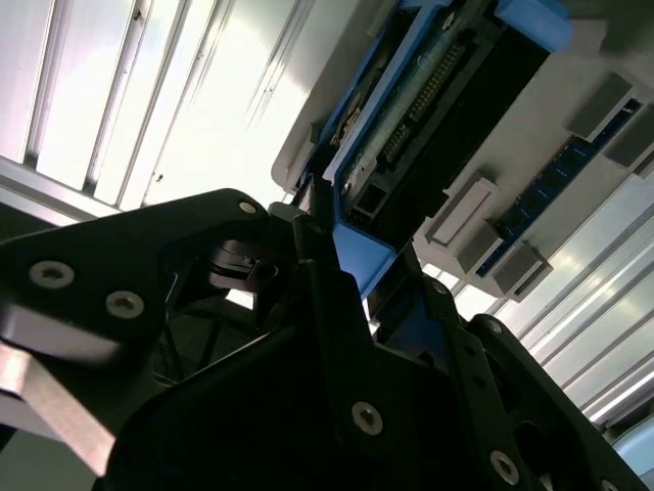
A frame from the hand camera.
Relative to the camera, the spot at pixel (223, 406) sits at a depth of 2.5 inches.
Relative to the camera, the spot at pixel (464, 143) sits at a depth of 4.2 inches.
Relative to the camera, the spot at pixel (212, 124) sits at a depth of 10.3 inches.
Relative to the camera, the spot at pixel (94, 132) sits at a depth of 10.4 inches.
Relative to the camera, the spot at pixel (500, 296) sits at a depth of 12.6 inches.
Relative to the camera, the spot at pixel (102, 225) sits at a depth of 3.1 inches.
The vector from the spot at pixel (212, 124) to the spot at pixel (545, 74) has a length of 8.1 inches.
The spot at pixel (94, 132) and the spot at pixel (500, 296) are 12.5 inches apart.
